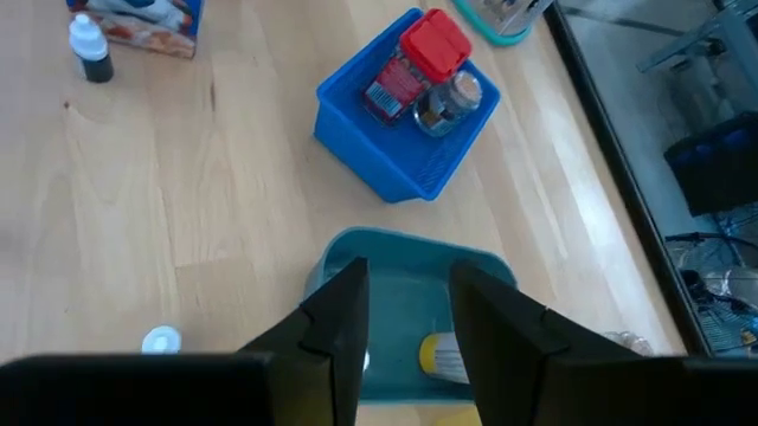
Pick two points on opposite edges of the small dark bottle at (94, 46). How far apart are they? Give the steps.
True size ~ 2.0 cm
Opposite edges: (75, 55), (107, 41)
Size in pixels = sqrt((107 - 75)**2 + (55 - 41)**2) = 35 px
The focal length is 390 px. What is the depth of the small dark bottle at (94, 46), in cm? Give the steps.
Distance = focal length * true size / size in pixels = 390 * 2.0 / 35 = 22.3 cm
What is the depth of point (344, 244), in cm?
24.6
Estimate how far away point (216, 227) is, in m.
0.258
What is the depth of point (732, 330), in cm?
138.5
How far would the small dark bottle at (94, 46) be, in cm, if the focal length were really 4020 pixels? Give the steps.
Distance = focal length * true size / size in pixels = 4020 * 2.0 / 35 = 229.7 cm
